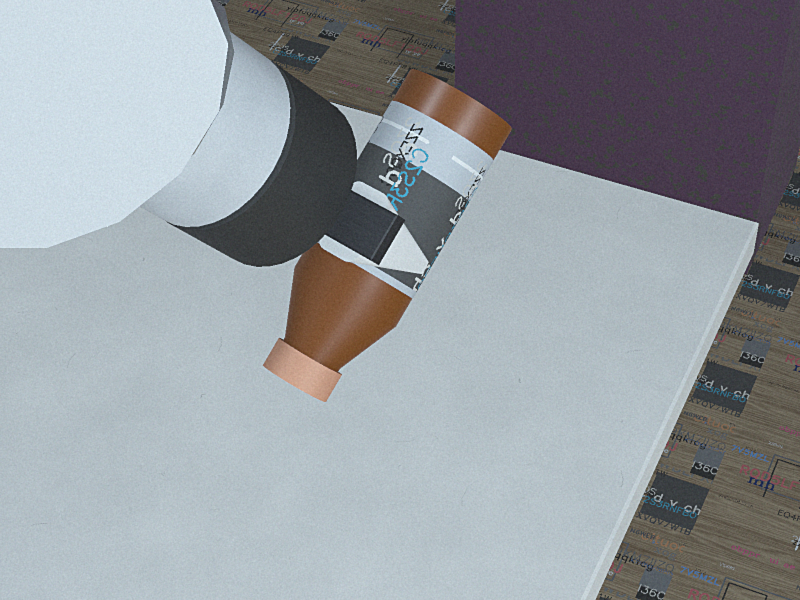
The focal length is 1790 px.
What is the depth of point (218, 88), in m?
0.55
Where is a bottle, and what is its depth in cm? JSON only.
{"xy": [425, 189], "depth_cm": 70.8}
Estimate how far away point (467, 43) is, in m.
2.26
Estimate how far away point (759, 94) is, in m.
2.12
